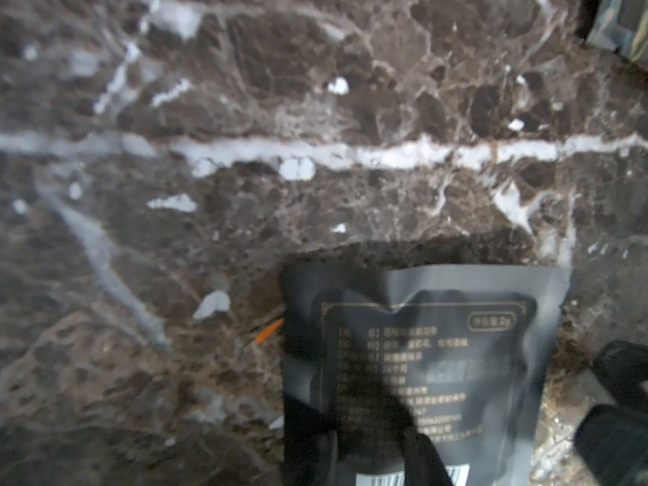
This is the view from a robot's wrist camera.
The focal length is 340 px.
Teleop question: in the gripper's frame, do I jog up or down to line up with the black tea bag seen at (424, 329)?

Up.

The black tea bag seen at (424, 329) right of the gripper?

Yes.

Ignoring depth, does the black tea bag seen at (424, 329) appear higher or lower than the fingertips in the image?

Higher.

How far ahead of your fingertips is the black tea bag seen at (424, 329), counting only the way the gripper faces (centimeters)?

Roughly 1.5 centimeters.

